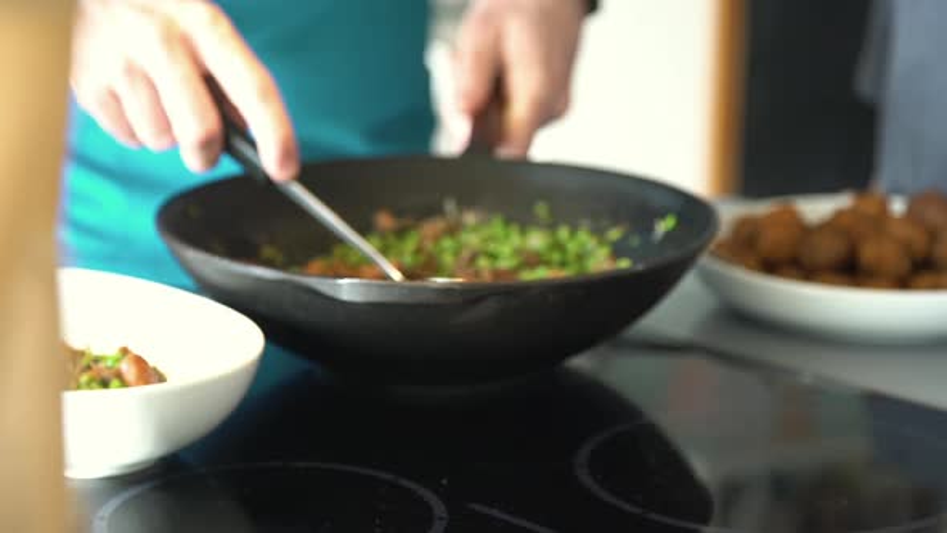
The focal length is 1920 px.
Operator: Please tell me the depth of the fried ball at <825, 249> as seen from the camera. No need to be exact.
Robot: 117 centimeters
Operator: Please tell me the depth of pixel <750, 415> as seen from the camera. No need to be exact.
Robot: 101 centimeters
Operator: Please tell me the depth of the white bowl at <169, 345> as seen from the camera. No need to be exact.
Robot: 96 centimeters
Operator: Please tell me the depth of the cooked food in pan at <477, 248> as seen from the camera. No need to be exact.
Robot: 113 centimeters
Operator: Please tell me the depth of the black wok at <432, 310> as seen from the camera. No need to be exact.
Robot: 92 centimeters
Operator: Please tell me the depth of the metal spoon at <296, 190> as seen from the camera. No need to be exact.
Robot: 104 centimeters
